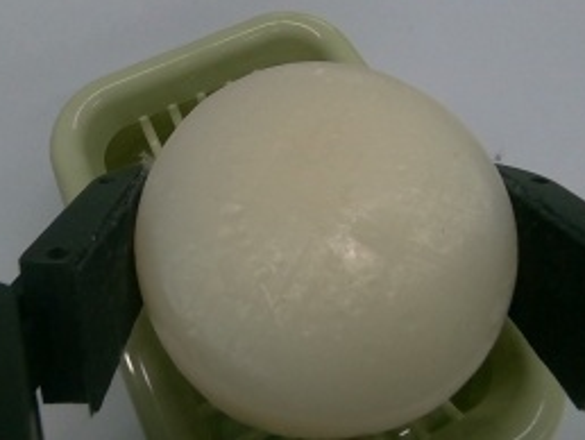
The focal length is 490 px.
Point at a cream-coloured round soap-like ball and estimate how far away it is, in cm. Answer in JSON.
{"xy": [327, 234], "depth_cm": 7.0}
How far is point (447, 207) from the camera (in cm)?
7.3
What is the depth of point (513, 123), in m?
0.16
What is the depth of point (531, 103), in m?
0.16
